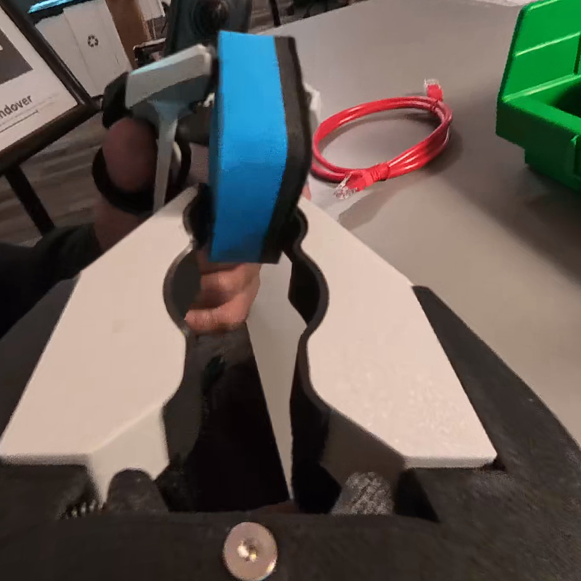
Give an estimate of the distance between the surface at 426,408 and the table at pixel 534,340. Answer: 17.4 cm
Give an estimate of the distance between the surface at 140,212 and the surface at 347,243. Answer: 12.7 cm
Give an estimate of the distance between the surface at 54,209 and the surface at 355,423. Answer: 262.2 cm
Give an estimate of the distance between the surface at 449,281 and the surface at 249,393. Answer: 12.3 cm
